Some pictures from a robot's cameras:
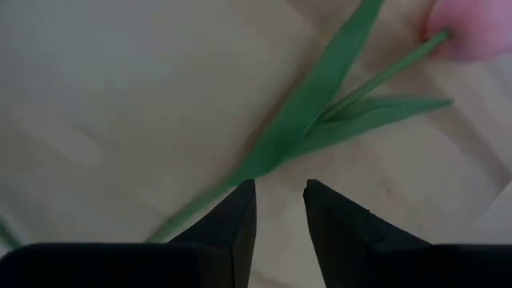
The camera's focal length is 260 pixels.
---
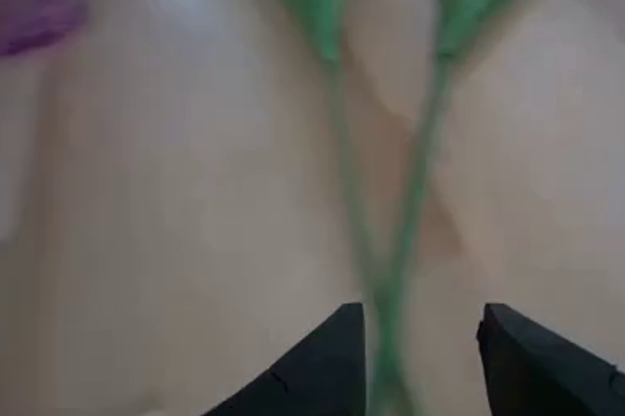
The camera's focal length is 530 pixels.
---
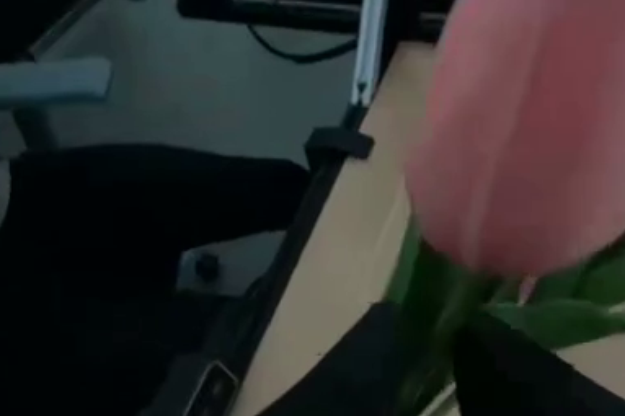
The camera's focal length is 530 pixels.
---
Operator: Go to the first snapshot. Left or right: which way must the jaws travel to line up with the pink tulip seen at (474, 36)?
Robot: right
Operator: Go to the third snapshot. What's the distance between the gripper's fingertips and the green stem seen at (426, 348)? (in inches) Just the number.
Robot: 0.2
